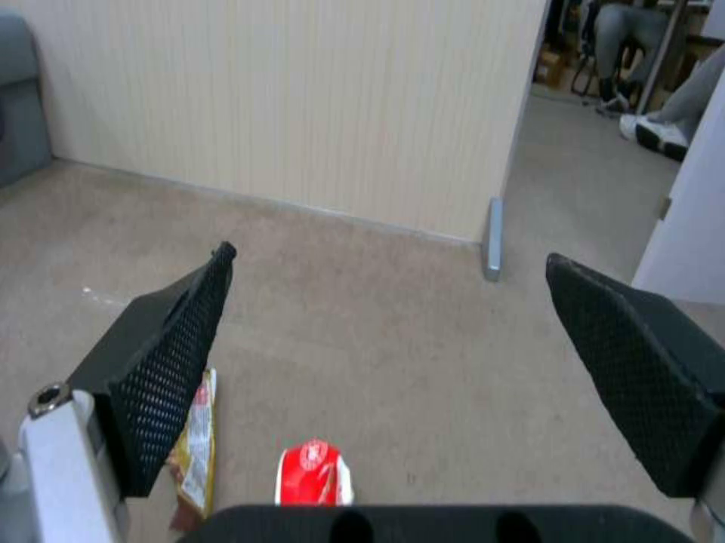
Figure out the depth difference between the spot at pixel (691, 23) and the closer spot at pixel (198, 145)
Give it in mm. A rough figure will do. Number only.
1544
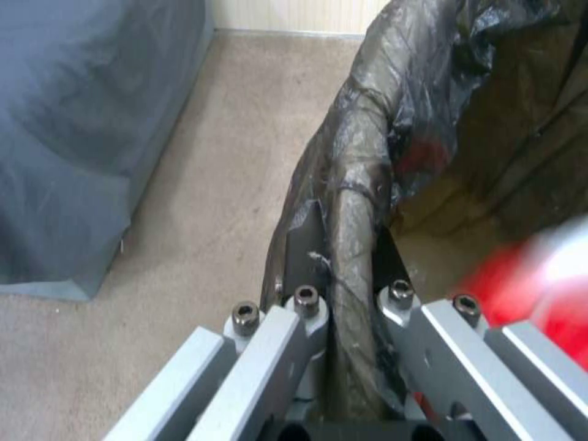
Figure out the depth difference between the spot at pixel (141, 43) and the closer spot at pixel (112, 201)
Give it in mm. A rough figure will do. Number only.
104
